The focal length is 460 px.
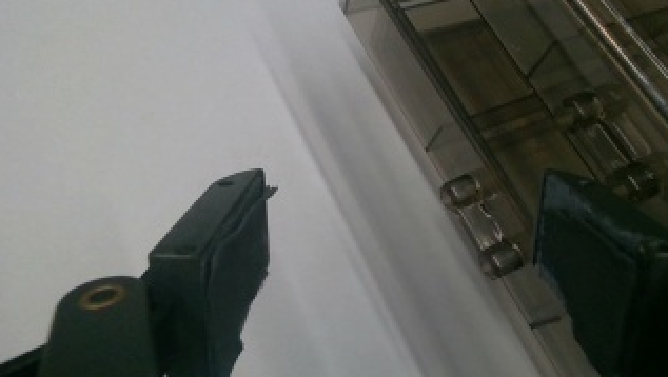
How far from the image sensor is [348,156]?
0.21m

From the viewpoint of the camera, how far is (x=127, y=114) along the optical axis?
8.07 inches

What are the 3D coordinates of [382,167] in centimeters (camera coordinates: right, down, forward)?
(2.2, -1.0, 20.8)

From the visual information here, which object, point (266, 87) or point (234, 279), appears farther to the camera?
point (266, 87)

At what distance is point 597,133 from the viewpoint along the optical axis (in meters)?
0.13

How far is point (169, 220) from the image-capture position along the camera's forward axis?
188 millimetres

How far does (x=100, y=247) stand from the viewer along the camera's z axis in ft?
0.59

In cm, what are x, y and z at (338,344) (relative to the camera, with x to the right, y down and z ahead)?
(0.2, 5.9, 17.5)

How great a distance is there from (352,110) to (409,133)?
3.0cm

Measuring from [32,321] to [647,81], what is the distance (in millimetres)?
208

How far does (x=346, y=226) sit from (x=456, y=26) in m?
0.09

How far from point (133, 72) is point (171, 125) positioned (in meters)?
0.03

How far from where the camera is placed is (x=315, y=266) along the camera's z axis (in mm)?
187

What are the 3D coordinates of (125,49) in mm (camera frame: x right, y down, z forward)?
(-98, -66, 219)

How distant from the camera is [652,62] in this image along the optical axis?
0.376 feet

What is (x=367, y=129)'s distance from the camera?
216mm

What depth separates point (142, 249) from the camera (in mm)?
182

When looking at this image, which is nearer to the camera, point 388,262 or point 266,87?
point 388,262

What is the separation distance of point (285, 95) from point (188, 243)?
0.16 metres

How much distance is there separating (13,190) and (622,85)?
21.6 cm

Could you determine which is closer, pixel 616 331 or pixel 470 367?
pixel 616 331

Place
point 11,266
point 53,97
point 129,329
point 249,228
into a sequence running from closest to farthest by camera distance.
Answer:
point 129,329, point 249,228, point 11,266, point 53,97

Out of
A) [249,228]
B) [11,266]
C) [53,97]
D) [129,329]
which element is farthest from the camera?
[53,97]
